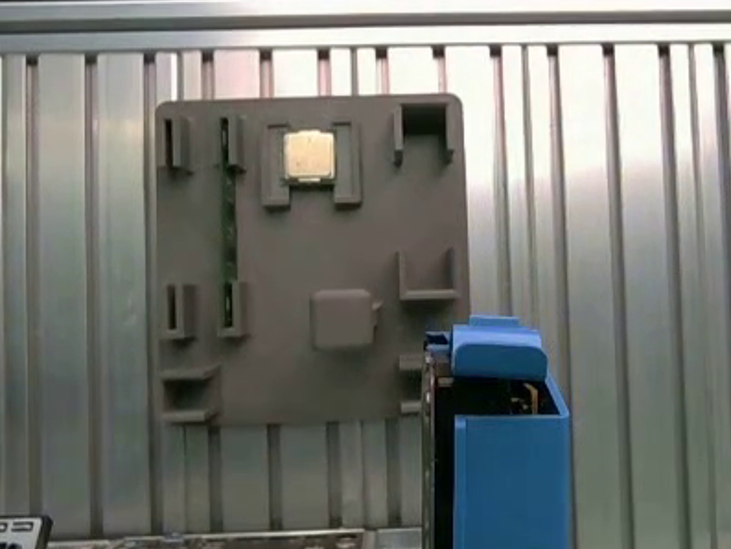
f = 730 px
The spot at 722,332: less than 31in from camera?
1: Yes 2: No
1
What is the Euclidean distance between the disk at pixel 501,463 and the small chip at pixel 306,157?
1: 92.6in 2: 50.4in 3: 15.0in 4: 27.5in
3
Looking at this photo, is the disk at pixel 501,463 or the small chip at pixel 306,157 farther from where the picture was taken?
1: the disk 2: the small chip
2
Depth estimate for the spot at 229,468, please.
1: 39.3in 2: 19.5in 3: 79.0in
2
Is the spot at 713,63 in excess of 40in from the lens?
1: No 2: Yes
1
